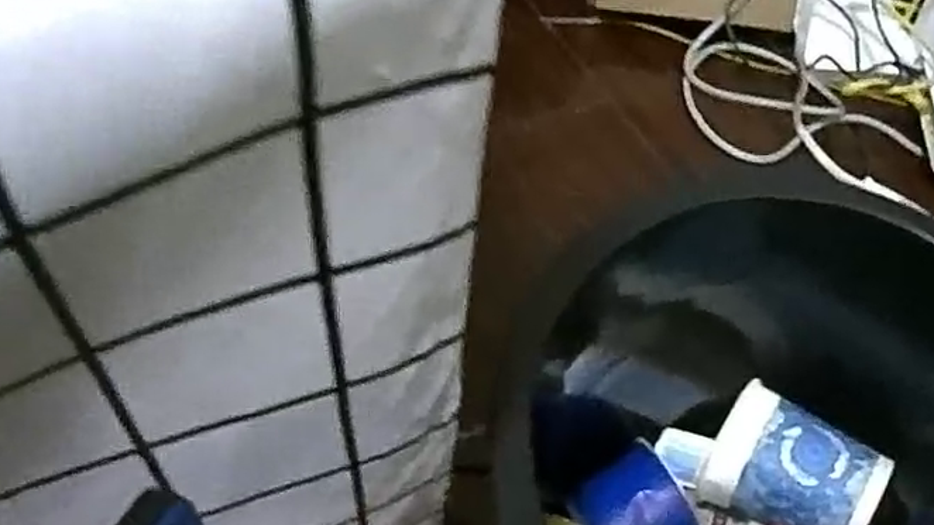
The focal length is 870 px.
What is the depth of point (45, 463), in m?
0.149
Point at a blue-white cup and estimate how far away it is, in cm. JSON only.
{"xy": [779, 463], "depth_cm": 39.3}
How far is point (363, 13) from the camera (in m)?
0.113
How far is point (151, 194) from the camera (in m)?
0.115
